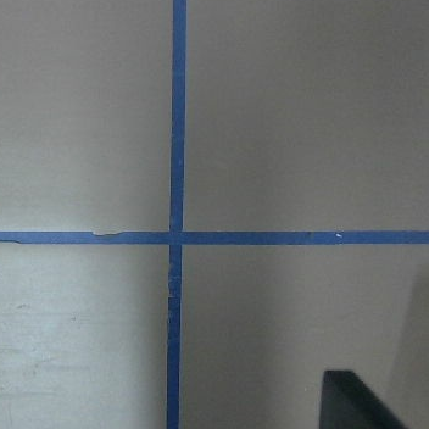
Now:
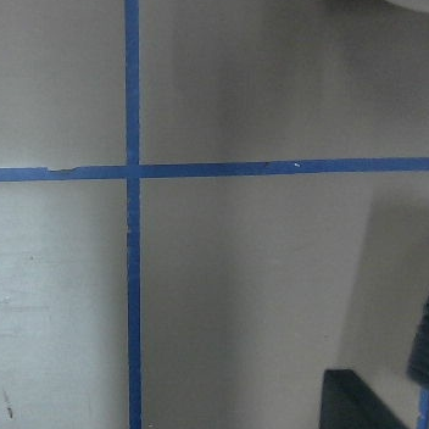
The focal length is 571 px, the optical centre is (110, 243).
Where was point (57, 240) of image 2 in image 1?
[100, 302]
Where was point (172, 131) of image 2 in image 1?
[216, 199]
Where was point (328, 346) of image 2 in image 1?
hidden
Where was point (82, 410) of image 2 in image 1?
out of view
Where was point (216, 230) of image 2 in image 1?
[257, 297]
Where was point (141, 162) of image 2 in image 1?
[184, 229]
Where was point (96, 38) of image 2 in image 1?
[145, 110]
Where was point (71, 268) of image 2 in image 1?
[112, 330]
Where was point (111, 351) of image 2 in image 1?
[149, 413]
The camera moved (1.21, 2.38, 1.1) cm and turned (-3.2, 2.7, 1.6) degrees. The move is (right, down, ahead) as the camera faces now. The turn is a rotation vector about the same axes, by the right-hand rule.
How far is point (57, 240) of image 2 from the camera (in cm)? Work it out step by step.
In image 1: (100, 302)
Lens distortion: small
Corrected for the turn = (100, 302) rotated by (3.2, -2.7, -1.6) degrees = (74, 271)
Parallax in y = 271 - 240 = 31 px
Pixels from centre = 271 - 243 = 28 px
Depth = (focal length * move down - pixels from centre * move ahead) / parallax = (571 * 2.38 - 28 * 1.1) / 31 = (1358.98 - 30.8) / 31 = 1328.18 / 31 = 42.8 cm
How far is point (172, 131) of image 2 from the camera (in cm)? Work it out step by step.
In image 1: (216, 199)
Lens distortion: small
Corrected for the turn = (216, 199) rotated by (3.2, -2.7, -1.6) degrees = (187, 165)
Parallax in y = 165 - 131 = 34 px
Pixels from centre = 165 - 243 = -78 px
Depth = (focal length * move down - pixels from centre * move ahead) / parallax = (571 * 2.38 - (-78) * 1.1) / 34 = (1358.98 - (-85.8)) / 34 = 1444.78 / 34 = 42.5 cm
